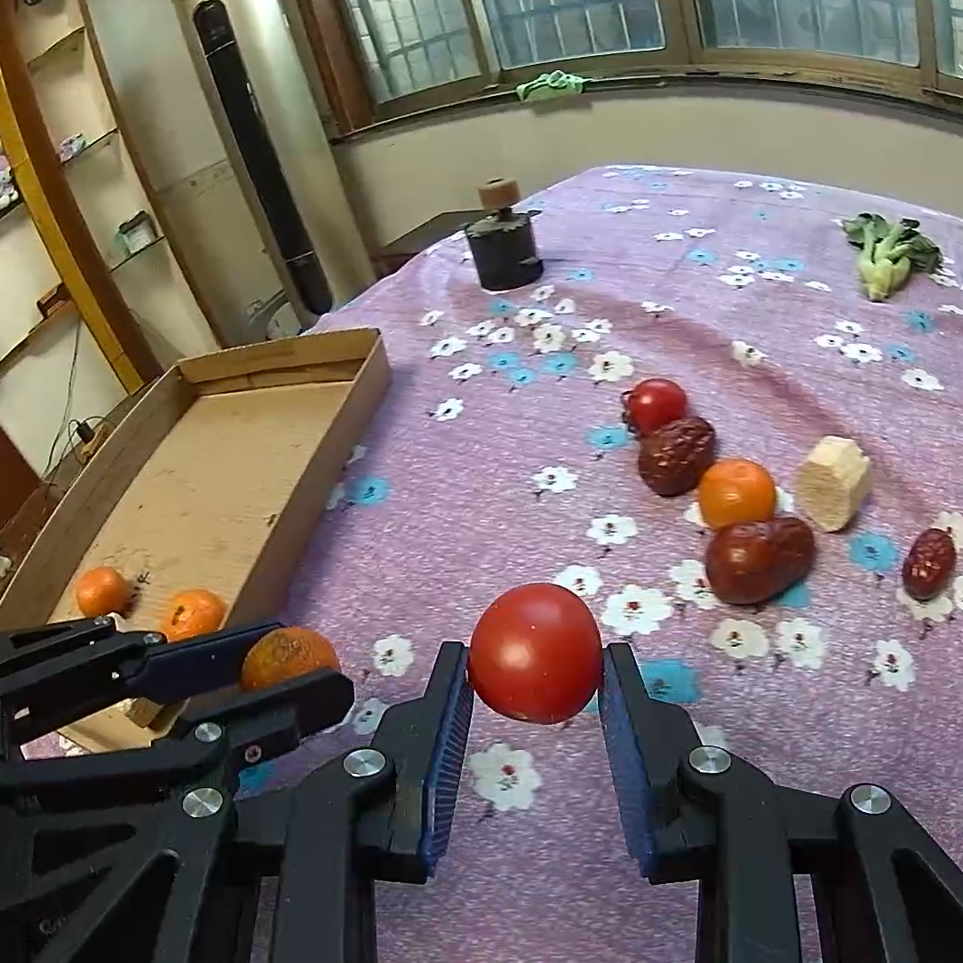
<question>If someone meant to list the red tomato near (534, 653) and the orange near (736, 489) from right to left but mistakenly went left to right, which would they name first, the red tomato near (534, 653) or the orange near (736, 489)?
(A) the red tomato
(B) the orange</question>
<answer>(A)</answer>
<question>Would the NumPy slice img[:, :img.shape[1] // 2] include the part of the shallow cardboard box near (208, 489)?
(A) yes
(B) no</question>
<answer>(A)</answer>
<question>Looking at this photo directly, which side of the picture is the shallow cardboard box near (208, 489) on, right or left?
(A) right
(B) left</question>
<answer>(B)</answer>
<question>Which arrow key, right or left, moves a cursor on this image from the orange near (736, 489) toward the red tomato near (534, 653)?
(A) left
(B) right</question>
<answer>(A)</answer>
